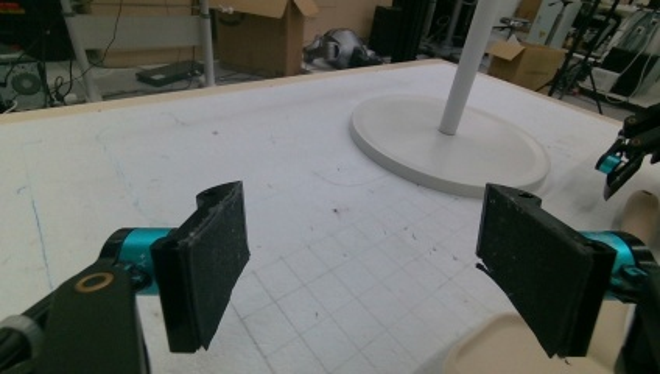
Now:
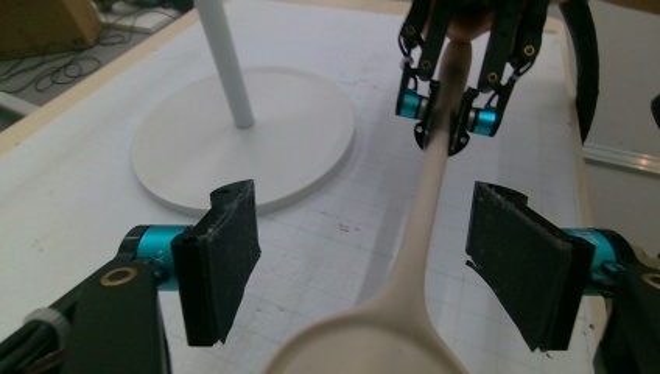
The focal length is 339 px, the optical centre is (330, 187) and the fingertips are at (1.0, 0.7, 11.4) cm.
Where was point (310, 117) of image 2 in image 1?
[506, 149]
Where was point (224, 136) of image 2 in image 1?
[428, 133]
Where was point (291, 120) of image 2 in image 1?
[488, 145]
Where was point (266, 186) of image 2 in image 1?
[457, 174]
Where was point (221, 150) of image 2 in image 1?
[423, 140]
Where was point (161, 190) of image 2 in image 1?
[371, 143]
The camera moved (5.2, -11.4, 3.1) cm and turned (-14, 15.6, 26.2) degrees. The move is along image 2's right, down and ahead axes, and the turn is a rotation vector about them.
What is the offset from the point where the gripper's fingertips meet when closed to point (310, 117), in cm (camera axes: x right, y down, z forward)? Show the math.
In image 1: (506, 149)
Lens distortion: small
With the camera's turn undone = (506, 149) rotated by (14, -15.6, -26.2) degrees = (361, 16)
Parallax in y = 16 - 117 = -101 px
Pixels from centre = 16 - 187 = -171 px
Depth = (focal length * move down - pixels from centre * move ahead) / parallax = (339 * (-11.4) - (-171) * 3.1) / (-101) = (-3864.6 - (-530.1)) / (-101) = -3334.5 / (-101) = 33.0 cm
Right of the camera = (x - centre x) * depth / focal length = (310 - 330) * 33.0 / 339 = -1.9 cm
Down from the camera = (y - centre y) * depth / focal length = (117 - 187) * 33.0 / 339 = -6.8 cm
From the fingertips = (right, down, depth) - fingertips = (-1.9, -6.8, 33.0) - (1.0, 0.7, 11.4) = (-2.9, -7.5, 21.6) cm
Between the fingers? no
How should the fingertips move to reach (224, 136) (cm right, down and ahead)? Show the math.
In image 1: (428, 133)
Lens distortion: small
With the camera's turn undone = (428, 133) rotated by (14, -15.6, -26.2) degrees = (285, 29)
Parallax in y = 29 - 136 = -107 px
Pixels from centre = 29 - 187 = -158 px
Depth = (focal length * move down - pixels from centre * move ahead) / parallax = (339 * (-11.4) - (-158) * 3.1) / (-107) = (-3864.6 - (-489.8)) / (-107) = -3374.8 / (-107) = 31.5 cm
Right of the camera = (x - centre x) * depth / focal length = (224 - 330) * 31.5 / 339 = -9.8 cm
Down from the camera = (y - centre y) * depth / focal length = (136 - 187) * 31.5 / 339 = -4.7 cm
From the fingertips = (right, down, depth) - fingertips = (-9.8, -4.7, 31.5) - (1.0, 0.7, 11.4) = (-10.8, -5.4, 20.1) cm
Between the fingers? no
